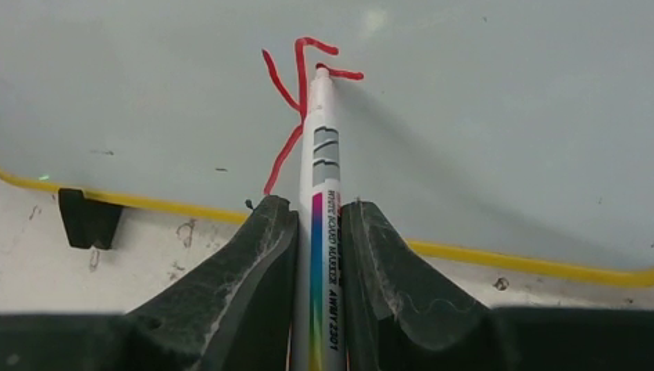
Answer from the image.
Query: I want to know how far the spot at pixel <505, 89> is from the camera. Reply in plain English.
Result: The distance between the lens and the spot at pixel <505, 89> is 0.169 meters.
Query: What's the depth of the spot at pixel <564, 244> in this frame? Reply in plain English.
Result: The spot at pixel <564, 244> is at a depth of 0.190 meters.
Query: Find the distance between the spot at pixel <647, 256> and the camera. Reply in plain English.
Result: In this image, the depth of the spot at pixel <647, 256> is roughly 0.179 meters.
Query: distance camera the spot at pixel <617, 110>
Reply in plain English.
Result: Measured from the camera, the spot at pixel <617, 110> is 0.157 meters away.
